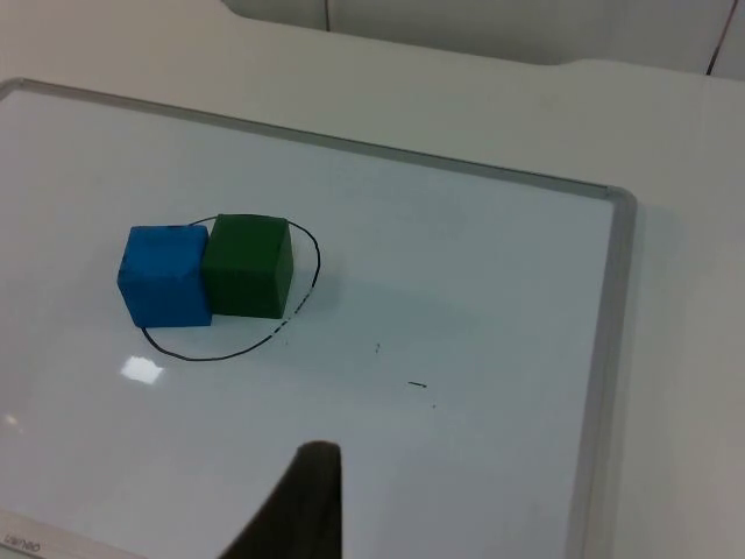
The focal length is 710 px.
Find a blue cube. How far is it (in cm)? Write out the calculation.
Position in the image: (158, 280)
Opposite edges: (162, 226), (165, 327)
Span in the image = √((165 - 162)² + (327 - 226)²) = 101 px
True span ≈ 6.7 cm
Distance = focal length · true span / span in the image = 710 · 6.7 / 101 = 47.1 cm
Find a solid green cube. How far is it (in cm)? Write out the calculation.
Position in the image: (247, 261)
Opposite edges: (244, 316), (250, 216)
Span in the image = √((250 - 244)² + (316 - 216)²) = 100 px
True span ≈ 6.8 cm
Distance = focal length · true span / span in the image = 710 · 6.8 / 100 = 48.3 cm
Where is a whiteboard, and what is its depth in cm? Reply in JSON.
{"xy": [472, 282], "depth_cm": 50.7}
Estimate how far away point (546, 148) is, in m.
0.61
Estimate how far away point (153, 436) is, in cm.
42.6
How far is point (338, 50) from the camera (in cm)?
72.5
